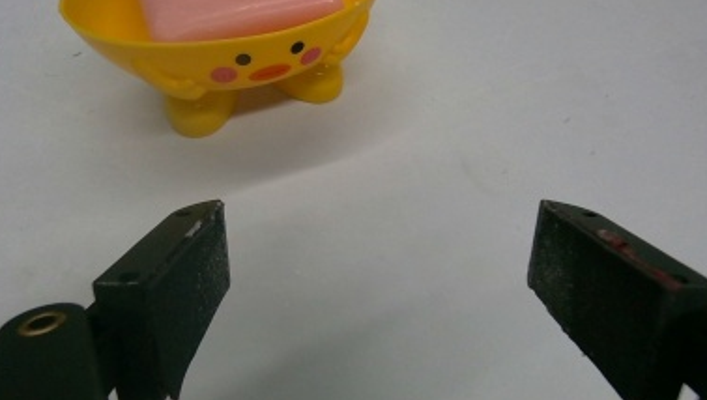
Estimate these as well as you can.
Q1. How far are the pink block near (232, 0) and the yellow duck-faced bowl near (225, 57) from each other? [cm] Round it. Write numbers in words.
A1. Three centimetres

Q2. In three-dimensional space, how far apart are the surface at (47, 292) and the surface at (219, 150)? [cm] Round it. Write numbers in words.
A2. Nine centimetres

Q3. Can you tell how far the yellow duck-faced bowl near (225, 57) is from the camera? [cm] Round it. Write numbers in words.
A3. Fourteen centimetres

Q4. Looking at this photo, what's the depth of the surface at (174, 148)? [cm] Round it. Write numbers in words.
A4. Eighteen centimetres

